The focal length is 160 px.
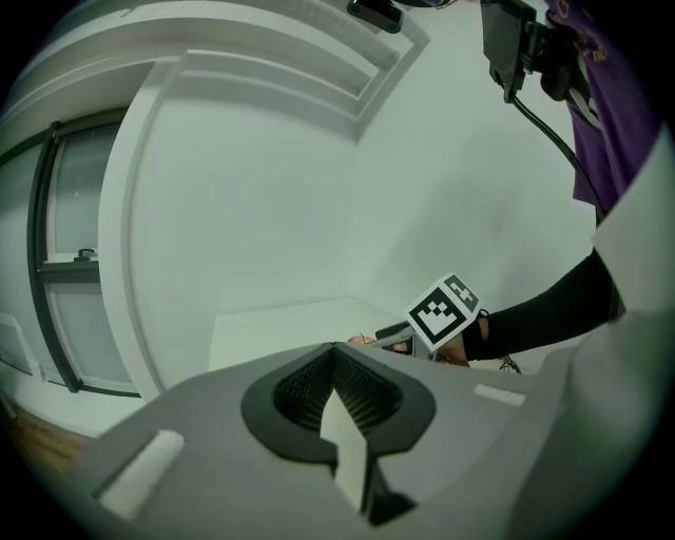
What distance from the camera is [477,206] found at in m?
0.356

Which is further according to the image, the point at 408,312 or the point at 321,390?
the point at 408,312

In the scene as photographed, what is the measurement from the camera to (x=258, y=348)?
0.356 metres

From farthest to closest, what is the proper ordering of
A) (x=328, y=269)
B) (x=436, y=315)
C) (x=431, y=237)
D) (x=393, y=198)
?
1. (x=328, y=269)
2. (x=393, y=198)
3. (x=431, y=237)
4. (x=436, y=315)

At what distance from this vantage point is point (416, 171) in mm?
494

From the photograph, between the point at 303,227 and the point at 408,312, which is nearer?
the point at 408,312

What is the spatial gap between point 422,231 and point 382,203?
21.9 cm

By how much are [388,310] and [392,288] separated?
0.098 meters

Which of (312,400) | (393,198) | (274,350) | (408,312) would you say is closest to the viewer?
(312,400)

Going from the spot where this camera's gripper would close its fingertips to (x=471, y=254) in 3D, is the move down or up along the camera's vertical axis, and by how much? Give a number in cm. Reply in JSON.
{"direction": "up", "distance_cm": 9.4}

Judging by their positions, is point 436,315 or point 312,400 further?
point 436,315

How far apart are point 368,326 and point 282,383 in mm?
495

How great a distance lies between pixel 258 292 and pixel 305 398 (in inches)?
21.84

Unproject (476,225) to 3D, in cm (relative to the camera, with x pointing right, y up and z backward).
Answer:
(39.9, 12.6, -36.7)

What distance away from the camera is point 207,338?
0.450 m

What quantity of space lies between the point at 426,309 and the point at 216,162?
2.256 ft

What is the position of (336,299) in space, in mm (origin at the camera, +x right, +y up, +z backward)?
(-5, -148, -760)

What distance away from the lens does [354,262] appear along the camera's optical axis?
2.551ft

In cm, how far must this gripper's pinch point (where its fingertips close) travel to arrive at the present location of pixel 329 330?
39.7

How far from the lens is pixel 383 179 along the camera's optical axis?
0.612 meters

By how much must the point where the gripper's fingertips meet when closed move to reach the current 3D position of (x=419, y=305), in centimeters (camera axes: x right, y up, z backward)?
(9.6, 0.6, -7.8)

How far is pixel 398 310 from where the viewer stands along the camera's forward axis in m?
0.598

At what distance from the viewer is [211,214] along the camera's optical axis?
1.385 feet

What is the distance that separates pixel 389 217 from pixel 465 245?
0.303 meters

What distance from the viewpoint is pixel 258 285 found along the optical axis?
1.810 ft

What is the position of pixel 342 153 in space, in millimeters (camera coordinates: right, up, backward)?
(20, 557, -670)

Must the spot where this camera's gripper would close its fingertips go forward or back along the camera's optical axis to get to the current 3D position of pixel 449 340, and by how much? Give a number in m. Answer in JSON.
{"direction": "forward", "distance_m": 0.044}
